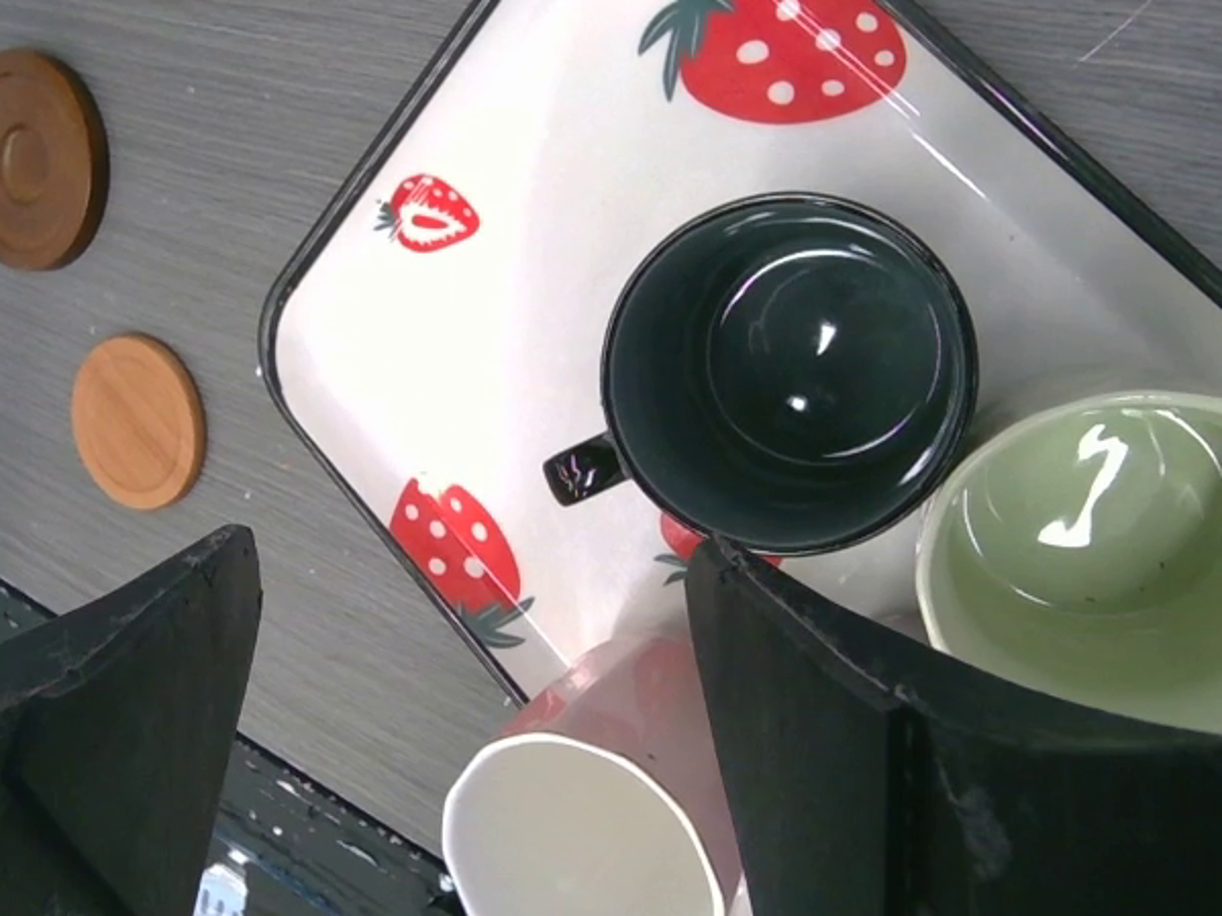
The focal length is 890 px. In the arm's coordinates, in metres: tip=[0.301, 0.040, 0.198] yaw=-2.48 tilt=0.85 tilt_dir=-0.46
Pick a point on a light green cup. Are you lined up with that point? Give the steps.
Light green cup: at (1139, 566)
Going straight down, the gripper lands at: (644, 463)
Gap right in the picture ~ 0.129 m
Gap up in the picture ~ -0.033 m
Picture right, in the arm's axes = (cos(yaw), sin(yaw)) = (cos(-2.48), sin(-2.48)) = (-0.789, -0.614)
Picture up, in the arm's axes = (-sin(yaw), cos(yaw)) = (0.614, -0.789)
Move = gap right * picture right + gap up * picture up = 0.129 * (-0.789, -0.614) + (-0.033) * (0.614, -0.789) = (-0.122, -0.053) m
Target = tip + move = (0.301, 0.040) + (-0.122, -0.053) = (0.179, -0.013) m
Distance to move = sqrt((-0.122)**2 + (-0.053)**2) = 0.133 m
Lined up (within 0.02 m)? 0.133 >= 0.02, so no
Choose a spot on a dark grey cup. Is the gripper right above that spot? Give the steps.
Dark grey cup: at (790, 372)
Going straight down, the gripper lands at: (644, 463)
Gap right in the picture ~ 0.028 m
Gap up in the picture ~ 0.021 m
Picture right, in the arm's axes = (cos(yaw), sin(yaw)) = (cos(-2.48), sin(-2.48)) = (-0.789, -0.614)
Picture up, in the arm's axes = (-sin(yaw), cos(yaw)) = (0.614, -0.789)
Move = gap right * picture right + gap up * picture up = 0.028 * (-0.789, -0.614) + 0.021 * (0.614, -0.789) = (-0.009, -0.034) m
Target = tip + move = (0.301, 0.040) + (-0.009, -0.034) = (0.292, 0.006) m
Distance to move = sqrt((-0.009)**2 + (-0.034)**2) = 0.035 m
Lined up (within 0.02 m)? 0.035 >= 0.02, so no
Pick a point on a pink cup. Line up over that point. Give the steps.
Pink cup: at (586, 829)
Going straight down, the gripper lands at: (644, 463)
Gap right in the picture ~ -0.012 m
Gap up in the picture ~ -0.106 m
Picture right, in the arm's axes = (cos(yaw), sin(yaw)) = (cos(-2.48), sin(-2.48)) = (-0.789, -0.614)
Picture up, in the arm's axes = (-sin(yaw), cos(yaw)) = (0.614, -0.789)
Move = gap right * picture right + gap up * picture up = -0.012 * (-0.789, -0.614) + (-0.106) * (0.614, -0.789) = (-0.056, 0.091) m
Target = tip + move = (0.301, 0.040) + (-0.056, 0.091) = (0.245, 0.131) m
Distance to move = sqrt((-0.056)**2 + 0.091**2) = 0.107 m
Lined up before the move (within 0.02 m)? 0.107 >= 0.02, so no
